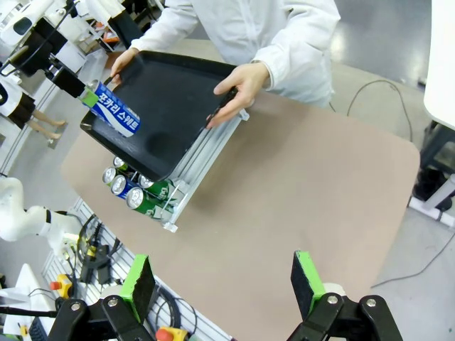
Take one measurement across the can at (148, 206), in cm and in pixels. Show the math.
Actual size ~ 4.5 cm
Edge pixels: (145, 214), (153, 197)
Size in the image = sqrt((153 - 145)**2 + (214 - 197)**2) = 19 px
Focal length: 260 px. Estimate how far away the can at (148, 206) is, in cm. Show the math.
Depth = focal length * actual size / size in the image = 260 * 4.5 / 19 = 61.6 cm
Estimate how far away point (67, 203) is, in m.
2.125
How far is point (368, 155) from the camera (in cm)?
51.8
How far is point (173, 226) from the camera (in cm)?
71.3
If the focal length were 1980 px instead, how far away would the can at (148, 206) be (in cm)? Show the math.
Depth = focal length * actual size / size in the image = 1980 * 4.5 / 19 = 468.9 cm
